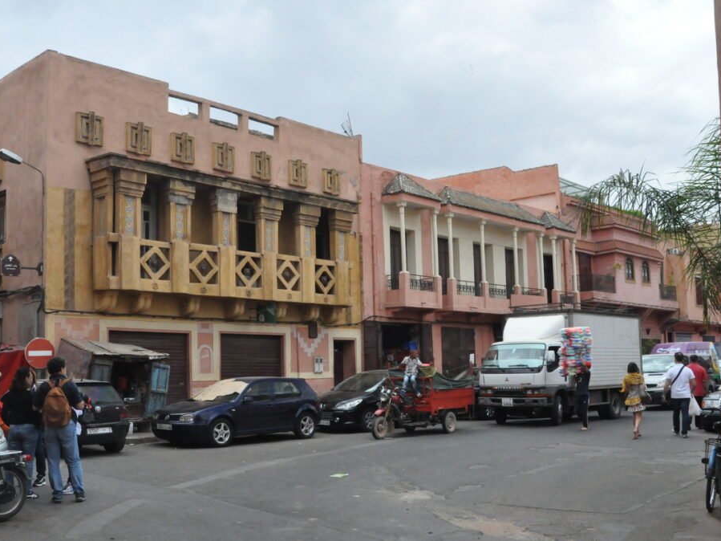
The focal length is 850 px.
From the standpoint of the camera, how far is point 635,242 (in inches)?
1714

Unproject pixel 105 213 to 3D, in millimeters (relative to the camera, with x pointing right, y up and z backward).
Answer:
(-6453, 1451, -21436)

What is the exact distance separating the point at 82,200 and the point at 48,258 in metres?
1.82

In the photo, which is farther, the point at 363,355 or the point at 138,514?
the point at 363,355

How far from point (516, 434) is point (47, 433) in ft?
38.8

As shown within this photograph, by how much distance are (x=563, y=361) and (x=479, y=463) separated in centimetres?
801

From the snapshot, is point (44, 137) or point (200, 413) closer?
point (200, 413)

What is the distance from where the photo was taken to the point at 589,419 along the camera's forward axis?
2442 cm

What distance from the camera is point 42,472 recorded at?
11.3m

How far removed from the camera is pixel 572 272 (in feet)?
128

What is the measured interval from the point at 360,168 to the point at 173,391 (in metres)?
10.7

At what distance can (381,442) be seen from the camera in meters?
18.1

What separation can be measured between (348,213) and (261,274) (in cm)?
461

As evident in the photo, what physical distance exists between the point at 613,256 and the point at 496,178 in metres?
6.78

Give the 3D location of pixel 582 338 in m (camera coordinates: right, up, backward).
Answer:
(5.66, -1.73, -21.85)

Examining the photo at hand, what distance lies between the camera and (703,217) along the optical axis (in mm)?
11179

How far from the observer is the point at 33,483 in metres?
11.2

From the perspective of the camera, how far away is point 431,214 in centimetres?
3161

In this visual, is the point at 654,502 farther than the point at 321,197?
No

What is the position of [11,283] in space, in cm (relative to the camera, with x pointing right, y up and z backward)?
(-901, -34, -2184)

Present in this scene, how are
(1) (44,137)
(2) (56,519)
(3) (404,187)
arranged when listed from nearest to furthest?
(2) (56,519) < (1) (44,137) < (3) (404,187)

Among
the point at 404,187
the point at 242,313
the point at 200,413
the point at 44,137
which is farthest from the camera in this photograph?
the point at 404,187

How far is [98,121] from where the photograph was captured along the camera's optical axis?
2185cm
